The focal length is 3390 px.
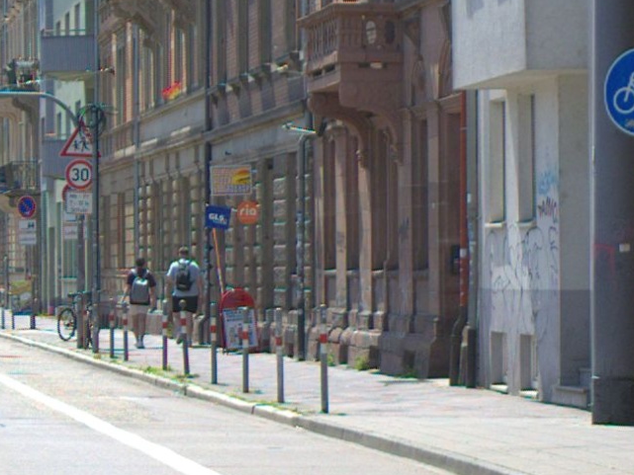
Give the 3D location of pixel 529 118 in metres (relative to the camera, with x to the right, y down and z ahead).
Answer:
(2.44, -1.37, 39.47)

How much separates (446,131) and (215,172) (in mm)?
26799

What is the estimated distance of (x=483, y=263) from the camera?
42559 millimetres

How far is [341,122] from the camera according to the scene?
52931mm

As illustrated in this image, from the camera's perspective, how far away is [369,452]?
2774cm

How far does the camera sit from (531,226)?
3878 centimetres

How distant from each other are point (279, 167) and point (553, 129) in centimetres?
2101

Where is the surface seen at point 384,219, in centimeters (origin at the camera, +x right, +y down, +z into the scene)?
(98, -26, 4979)

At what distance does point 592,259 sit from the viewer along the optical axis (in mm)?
35861

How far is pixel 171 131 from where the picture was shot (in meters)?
78.7

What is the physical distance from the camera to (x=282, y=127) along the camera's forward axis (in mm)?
59587

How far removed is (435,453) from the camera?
91.6 ft

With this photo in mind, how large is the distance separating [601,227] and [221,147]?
106 feet

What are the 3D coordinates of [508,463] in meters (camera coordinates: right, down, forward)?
(1.41, 1.66, 25.09)

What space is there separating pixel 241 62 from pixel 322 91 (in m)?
10.2

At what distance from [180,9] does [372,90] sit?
29514 mm

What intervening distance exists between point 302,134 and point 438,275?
12674 millimetres

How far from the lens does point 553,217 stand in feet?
124
